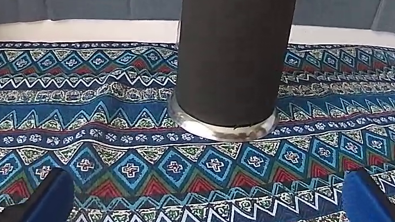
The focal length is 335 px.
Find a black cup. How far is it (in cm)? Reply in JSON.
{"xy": [235, 45], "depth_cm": 28.3}
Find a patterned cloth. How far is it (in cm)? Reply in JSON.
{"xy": [154, 212], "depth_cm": 22.7}
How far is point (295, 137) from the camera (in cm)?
33.2
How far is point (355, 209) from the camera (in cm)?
9.8
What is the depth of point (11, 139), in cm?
27.2
